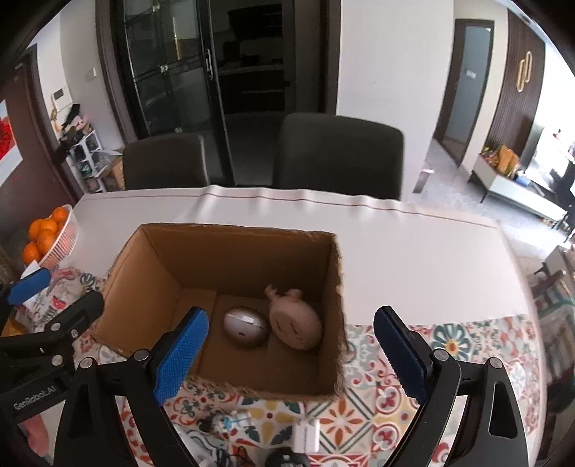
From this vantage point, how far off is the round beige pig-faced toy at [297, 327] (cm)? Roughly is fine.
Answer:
~23 cm.
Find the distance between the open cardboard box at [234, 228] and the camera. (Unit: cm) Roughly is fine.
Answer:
~21 cm.
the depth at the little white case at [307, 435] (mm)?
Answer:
~175 mm.
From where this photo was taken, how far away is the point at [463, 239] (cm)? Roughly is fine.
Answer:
~40 cm.
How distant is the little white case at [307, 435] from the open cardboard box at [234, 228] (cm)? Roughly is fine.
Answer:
~24 cm.
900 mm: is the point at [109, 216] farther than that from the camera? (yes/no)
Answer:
No.
